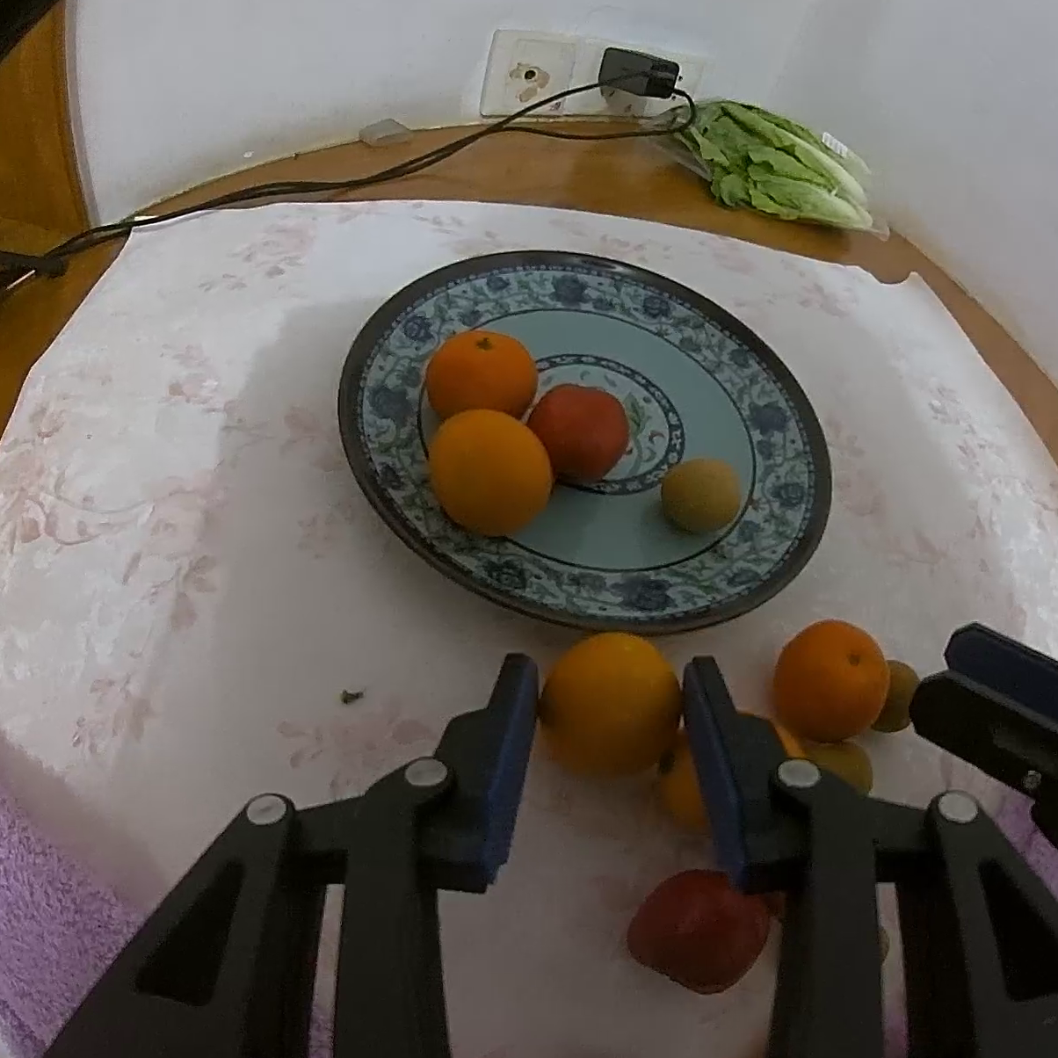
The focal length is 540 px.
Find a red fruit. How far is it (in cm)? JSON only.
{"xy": [580, 430], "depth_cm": 15.3}
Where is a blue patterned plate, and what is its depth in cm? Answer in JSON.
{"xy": [365, 425], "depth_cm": 15.1}
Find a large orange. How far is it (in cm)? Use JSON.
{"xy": [611, 724], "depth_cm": 11.0}
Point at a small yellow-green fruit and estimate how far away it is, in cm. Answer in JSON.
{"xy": [700, 496], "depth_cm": 16.0}
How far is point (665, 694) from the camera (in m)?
0.11
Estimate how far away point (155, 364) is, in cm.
15.5
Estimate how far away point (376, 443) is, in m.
0.15
